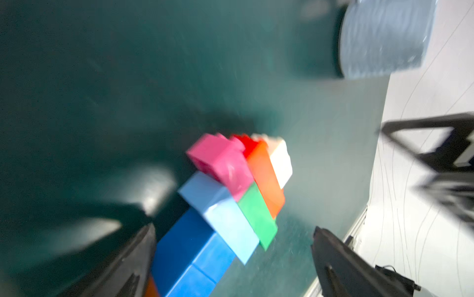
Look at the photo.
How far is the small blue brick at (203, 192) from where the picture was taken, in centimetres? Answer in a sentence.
From where the picture was taken, the small blue brick at (203, 192) is about 9.8 centimetres away.

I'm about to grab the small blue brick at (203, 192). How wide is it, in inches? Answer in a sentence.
The physical width of the small blue brick at (203, 192) comes out to 0.7 inches.

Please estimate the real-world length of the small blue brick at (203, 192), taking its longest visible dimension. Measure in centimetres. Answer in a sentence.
Measured end to end, the small blue brick at (203, 192) is approximately 6.4 centimetres.

